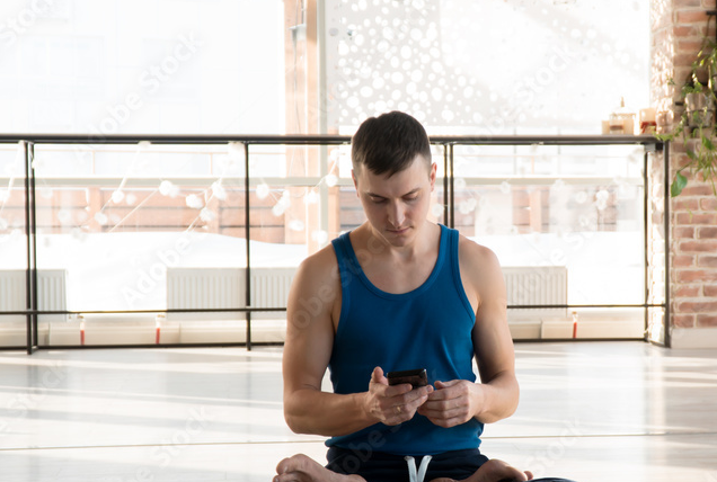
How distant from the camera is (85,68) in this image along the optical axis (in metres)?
5.79

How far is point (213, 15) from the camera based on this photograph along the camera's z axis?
5893 mm

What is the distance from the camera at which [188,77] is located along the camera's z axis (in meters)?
5.87

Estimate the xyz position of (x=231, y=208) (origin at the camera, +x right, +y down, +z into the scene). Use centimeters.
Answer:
(-66, -16, 542)

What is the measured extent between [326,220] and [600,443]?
9.67ft

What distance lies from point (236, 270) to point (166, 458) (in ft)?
8.60

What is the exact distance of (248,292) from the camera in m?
5.35

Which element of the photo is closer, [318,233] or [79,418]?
[79,418]

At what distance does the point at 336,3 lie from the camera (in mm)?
5869

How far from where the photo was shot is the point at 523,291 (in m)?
5.43

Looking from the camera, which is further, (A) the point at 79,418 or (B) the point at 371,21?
(B) the point at 371,21

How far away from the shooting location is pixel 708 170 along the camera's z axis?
515 centimetres

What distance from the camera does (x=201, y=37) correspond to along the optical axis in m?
5.89

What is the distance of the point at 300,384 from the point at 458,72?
4.26 metres

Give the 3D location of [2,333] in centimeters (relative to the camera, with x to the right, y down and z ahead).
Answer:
(-185, 49, 551)

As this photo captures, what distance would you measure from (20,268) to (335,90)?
6.31ft

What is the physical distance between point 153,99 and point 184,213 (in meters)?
0.78

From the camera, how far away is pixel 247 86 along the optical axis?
19.3ft

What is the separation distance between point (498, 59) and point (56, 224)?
8.38ft

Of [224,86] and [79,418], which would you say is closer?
[79,418]

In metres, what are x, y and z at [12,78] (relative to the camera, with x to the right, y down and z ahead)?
(-1.87, -0.88, 5.80)
